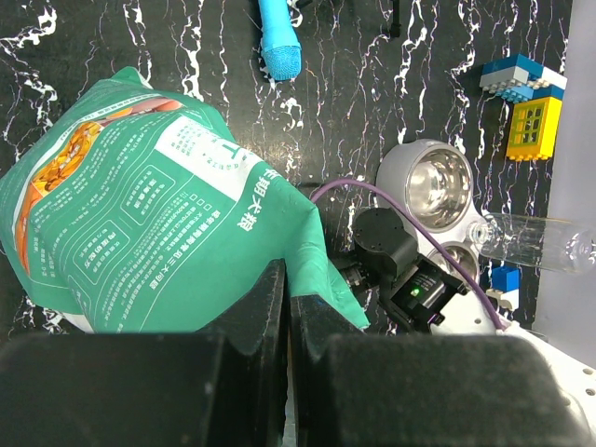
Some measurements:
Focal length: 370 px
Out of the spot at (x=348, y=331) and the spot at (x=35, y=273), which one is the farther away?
That's the spot at (x=35, y=273).

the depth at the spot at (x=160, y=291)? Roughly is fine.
It's about 18 cm away.

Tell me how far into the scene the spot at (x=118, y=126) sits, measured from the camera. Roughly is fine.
23 cm or so.

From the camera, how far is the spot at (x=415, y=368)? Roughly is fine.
Depth: 3 cm.

